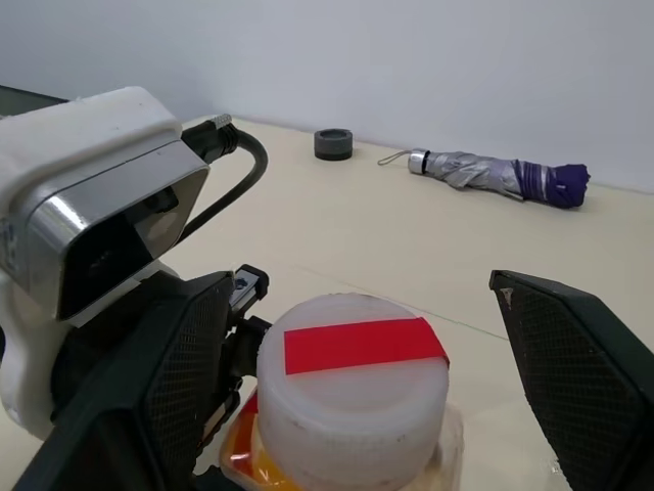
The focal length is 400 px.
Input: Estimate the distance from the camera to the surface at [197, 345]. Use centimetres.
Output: 7.7 cm
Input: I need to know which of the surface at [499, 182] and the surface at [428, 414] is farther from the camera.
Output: the surface at [499, 182]
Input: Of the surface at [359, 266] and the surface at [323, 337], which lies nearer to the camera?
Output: the surface at [323, 337]
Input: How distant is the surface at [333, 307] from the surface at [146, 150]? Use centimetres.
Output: 6.1 cm
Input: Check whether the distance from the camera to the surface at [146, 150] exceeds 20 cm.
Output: no
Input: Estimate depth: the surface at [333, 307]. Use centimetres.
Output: 10.7 cm
